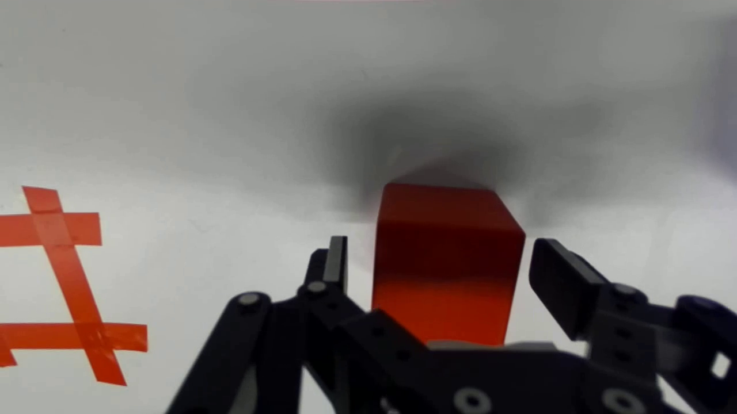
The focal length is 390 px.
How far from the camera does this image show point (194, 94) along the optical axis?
0.17m

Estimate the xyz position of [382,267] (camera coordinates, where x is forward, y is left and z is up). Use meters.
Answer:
(0.138, -0.007, -0.021)

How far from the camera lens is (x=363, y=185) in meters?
0.18

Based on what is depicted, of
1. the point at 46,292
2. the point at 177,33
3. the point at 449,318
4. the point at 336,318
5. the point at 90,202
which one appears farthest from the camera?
the point at 46,292

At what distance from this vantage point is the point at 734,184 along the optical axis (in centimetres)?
16.7

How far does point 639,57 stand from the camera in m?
0.15

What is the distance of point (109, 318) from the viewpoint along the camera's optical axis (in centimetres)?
22.1

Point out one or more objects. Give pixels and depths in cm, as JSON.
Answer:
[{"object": "orange-red cube", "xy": [449, 311], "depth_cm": 14.2}]

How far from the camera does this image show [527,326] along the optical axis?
0.20 meters

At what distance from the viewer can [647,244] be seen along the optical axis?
0.18 meters

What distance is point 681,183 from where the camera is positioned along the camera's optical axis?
0.553 feet

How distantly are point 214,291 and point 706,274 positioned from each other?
23.8 cm

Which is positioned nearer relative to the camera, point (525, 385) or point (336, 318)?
point (525, 385)

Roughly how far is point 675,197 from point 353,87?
14.7cm

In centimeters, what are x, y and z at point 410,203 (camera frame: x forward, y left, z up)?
(15.2, -1.8, 0.1)

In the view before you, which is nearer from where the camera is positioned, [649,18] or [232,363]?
[232,363]

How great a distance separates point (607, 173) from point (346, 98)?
0.384 feet

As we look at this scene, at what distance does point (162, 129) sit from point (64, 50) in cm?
5.2
